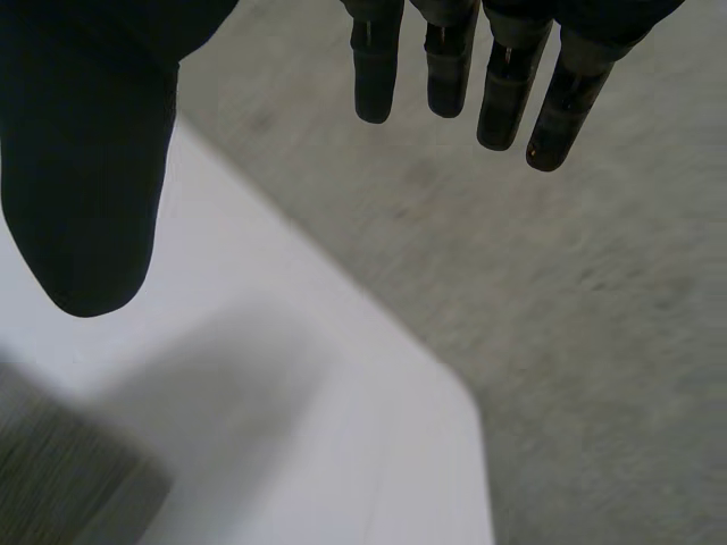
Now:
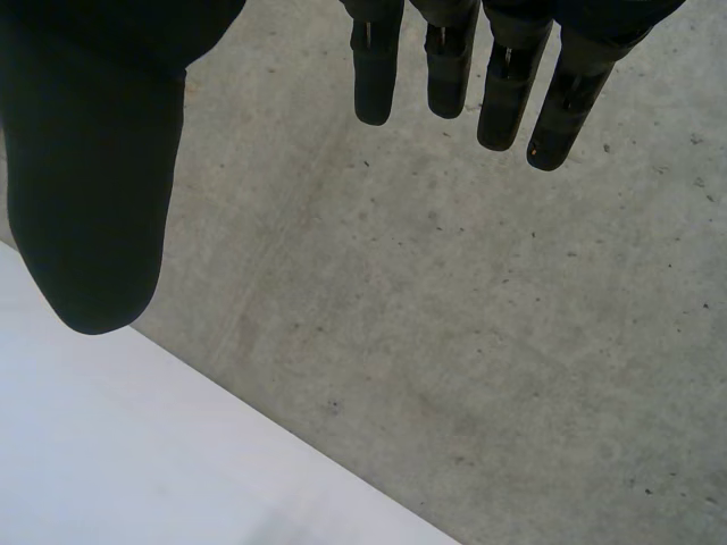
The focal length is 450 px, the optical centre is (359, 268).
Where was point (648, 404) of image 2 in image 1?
[641, 189]
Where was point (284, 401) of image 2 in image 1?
[203, 103]
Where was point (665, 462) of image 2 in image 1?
[632, 259]
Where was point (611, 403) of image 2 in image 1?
[600, 179]
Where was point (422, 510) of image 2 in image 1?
[344, 263]
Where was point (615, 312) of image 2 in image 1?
[650, 61]
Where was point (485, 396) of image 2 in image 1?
[453, 142]
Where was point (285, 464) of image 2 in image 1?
[187, 165]
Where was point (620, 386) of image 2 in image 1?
[618, 161]
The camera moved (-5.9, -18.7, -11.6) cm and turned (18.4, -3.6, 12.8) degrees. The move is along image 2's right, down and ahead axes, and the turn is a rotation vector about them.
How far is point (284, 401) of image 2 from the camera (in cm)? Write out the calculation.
In image 1: (203, 103)
Lens distortion: small
Corrected for the turn = (203, 103) rotated by (-18.4, 3.6, -12.8) degrees = (226, 287)
Shift in y = 287 - 401 = -114 px
Pixels from centre = 287 - 268 = 19 px
Depth = (focal length * move down - pixels from centre * move ahead) / shift = (450 * (-18.7) - 19 * (-11.6)) / (-114) = (-8415 - (-220.4)) / (-114) = -8194.6 / (-114) = 71.9 cm
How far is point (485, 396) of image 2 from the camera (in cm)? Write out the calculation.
In image 1: (453, 142)
Lens distortion: small
Corrected for the turn = (453, 142) rotated by (-18.4, 3.6, -12.8) degrees = (465, 268)
Shift in y = 268 - 396 = -128 px
Pixels from centre = 268 - 268 = 0 px
Depth = (focal length * move down - pixels from centre * move ahead) / shift = (450 * (-18.7) - 0 * (-11.6)) / (-128) = (-8415 - 0) / (-128) = -8415 / (-128) = 65.7 cm
